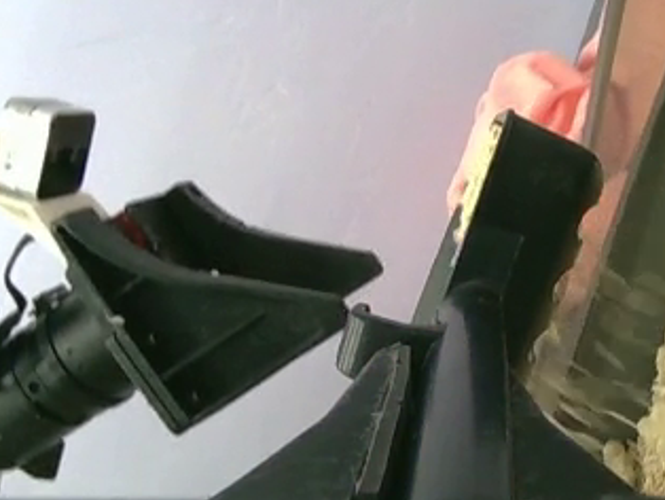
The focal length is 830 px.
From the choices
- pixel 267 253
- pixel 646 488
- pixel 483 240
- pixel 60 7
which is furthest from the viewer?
pixel 60 7

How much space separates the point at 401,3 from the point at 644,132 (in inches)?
19.59

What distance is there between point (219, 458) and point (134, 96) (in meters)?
0.363

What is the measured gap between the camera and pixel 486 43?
82.9 cm

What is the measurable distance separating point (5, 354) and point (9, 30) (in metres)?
0.486

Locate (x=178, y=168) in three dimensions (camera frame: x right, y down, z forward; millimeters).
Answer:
(-143, -77, 824)

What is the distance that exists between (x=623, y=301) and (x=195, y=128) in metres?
0.536

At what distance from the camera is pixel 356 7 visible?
819mm

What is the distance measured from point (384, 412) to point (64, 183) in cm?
32.1

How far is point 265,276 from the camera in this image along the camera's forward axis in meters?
0.450

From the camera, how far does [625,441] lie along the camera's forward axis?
379 mm

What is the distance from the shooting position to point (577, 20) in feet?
2.728

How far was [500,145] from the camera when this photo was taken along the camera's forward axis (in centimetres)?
17.6

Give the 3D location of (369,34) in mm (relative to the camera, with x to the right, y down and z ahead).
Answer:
(38, -210, 822)

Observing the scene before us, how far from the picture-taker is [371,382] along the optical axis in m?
0.125

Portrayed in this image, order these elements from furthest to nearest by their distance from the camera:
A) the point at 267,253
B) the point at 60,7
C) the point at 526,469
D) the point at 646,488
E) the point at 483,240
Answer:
the point at 60,7
the point at 267,253
the point at 646,488
the point at 483,240
the point at 526,469

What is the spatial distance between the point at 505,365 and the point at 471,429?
28mm

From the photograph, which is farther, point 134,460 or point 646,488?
point 134,460

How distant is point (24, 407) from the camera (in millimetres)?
410

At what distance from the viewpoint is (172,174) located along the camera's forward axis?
0.824m

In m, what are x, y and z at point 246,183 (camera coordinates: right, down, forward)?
(-0.080, -0.064, 0.829)

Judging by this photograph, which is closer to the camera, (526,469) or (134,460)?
(526,469)

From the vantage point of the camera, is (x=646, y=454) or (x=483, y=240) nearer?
(x=483, y=240)
